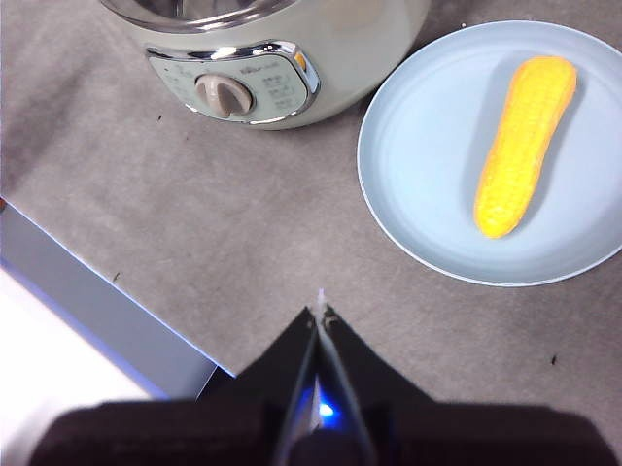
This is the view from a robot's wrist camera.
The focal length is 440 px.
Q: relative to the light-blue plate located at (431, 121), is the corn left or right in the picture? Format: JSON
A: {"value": "right"}
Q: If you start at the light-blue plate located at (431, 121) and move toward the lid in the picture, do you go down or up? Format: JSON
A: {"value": "up"}
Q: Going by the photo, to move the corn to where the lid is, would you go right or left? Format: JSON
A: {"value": "left"}
